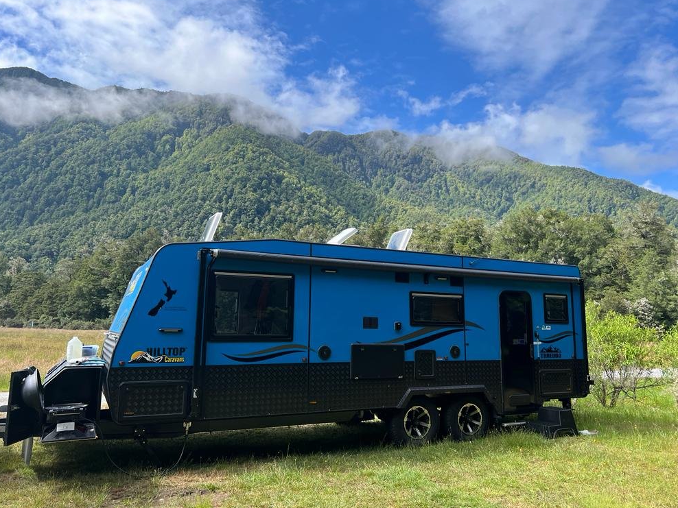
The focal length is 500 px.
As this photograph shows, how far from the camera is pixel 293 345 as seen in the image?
22.2 ft

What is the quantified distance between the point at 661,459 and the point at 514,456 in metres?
1.90

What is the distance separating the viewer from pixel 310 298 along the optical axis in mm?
6957

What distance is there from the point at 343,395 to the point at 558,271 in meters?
4.83

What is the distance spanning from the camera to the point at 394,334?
7529mm

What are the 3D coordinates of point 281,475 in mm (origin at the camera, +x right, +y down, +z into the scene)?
(-662, 2562, 5826)

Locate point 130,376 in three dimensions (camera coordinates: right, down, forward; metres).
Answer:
(-2.41, 1.41, 5.80)

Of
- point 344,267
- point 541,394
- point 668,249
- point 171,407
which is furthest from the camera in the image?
point 668,249

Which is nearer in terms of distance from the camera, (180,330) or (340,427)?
(180,330)

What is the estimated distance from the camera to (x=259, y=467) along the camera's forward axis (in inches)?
249

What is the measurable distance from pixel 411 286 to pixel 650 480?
3806 mm

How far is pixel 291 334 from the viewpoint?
6.77 metres

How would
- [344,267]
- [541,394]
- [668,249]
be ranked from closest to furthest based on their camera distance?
[344,267] < [541,394] < [668,249]

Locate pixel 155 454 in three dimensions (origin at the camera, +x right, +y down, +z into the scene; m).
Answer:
(-2.36, 2.59, 6.49)

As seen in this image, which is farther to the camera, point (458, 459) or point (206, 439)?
point (206, 439)

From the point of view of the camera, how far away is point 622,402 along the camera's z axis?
12.0m

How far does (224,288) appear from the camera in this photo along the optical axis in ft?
21.0

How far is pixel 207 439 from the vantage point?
7.97m

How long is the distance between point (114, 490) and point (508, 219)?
62.0 m

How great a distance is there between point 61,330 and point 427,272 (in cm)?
4695

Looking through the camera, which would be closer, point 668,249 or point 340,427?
point 340,427

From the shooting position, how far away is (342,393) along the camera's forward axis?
277 inches

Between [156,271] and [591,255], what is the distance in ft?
189
